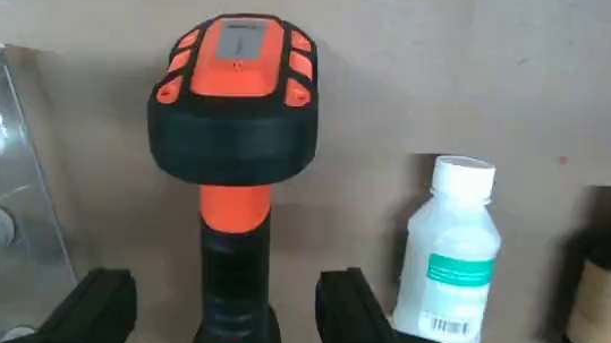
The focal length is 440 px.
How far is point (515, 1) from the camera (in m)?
0.229
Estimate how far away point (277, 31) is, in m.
0.212
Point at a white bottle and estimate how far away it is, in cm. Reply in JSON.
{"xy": [453, 240], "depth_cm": 21.8}
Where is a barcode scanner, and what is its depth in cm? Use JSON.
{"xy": [232, 106], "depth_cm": 16.2}
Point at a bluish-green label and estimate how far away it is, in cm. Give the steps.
Position in the image: (449, 271)
Edge pixels: (429, 268), (492, 274)
Size in the image = sqrt((492 - 429)^2 + (274 - 268)^2) = 63 px
Actual size ≈ 3.2 cm
Distance from the camera = focal length * actual size / size in the image = 440 * 3.2 / 63 = 22.3 cm
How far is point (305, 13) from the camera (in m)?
0.236
